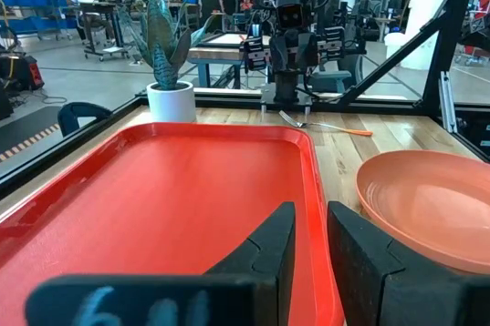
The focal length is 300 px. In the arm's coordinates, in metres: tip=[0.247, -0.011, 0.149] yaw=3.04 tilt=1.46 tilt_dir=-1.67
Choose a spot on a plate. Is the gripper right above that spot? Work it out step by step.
Plate: at (456, 208)
Spot straight below the gripper: below the picture
Offset right in the picture ≈ 0.221 m
Offset up in the picture ≈ 0.244 m
Picture right, in the arm's axes = (cos(yaw), sin(yaw)) = (cos(3.04), sin(3.04)) = (-0.995, 0.101)
Picture up, in the arm's axes = (-sin(yaw), cos(yaw)) = (-0.101, -0.995)
Move = offset right × picture right + offset up × picture up = 0.221 × (-0.995, 0.101) + 0.244 × (-0.101, -0.995) = (-0.245, -0.220) m
Target = tip + move = (0.247, -0.011) + (-0.245, -0.220) = (0.002, -0.231) m
Length of the move = √((-0.245)² + (-0.220)²) = 0.329 m
Lined up (within 0.02 m)? 0.329 ≥ 0.02, so no
